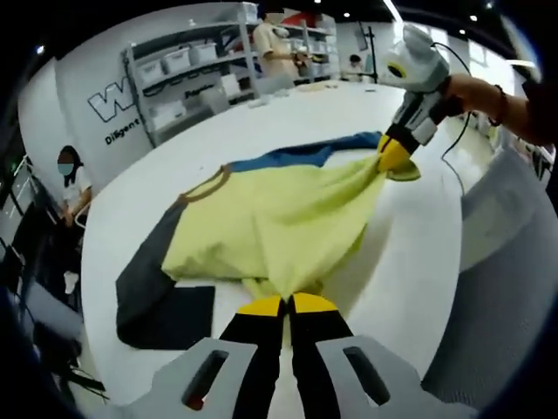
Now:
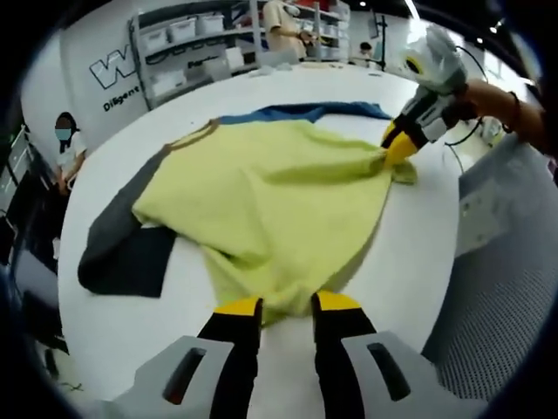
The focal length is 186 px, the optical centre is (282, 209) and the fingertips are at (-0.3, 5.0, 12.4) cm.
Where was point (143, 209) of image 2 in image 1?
[173, 267]
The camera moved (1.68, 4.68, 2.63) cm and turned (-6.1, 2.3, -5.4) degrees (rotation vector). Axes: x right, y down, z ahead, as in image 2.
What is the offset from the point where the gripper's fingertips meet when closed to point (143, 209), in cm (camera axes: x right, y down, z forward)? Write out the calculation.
Match in image 1: (173, 267)
Lens distortion: too large to triangulate
Depth ≈ 19.6 cm
Right of the camera ≈ -18.6 cm
Down from the camera ≈ 0.1 cm
From the fingertips = (right, down, depth) - fingertips = (-18.6, 0.1, 19.6) - (-0.3, 5.0, 12.4) = (-18.3, -4.9, 7.2) cm
Would closing now pinch that exact spot? no
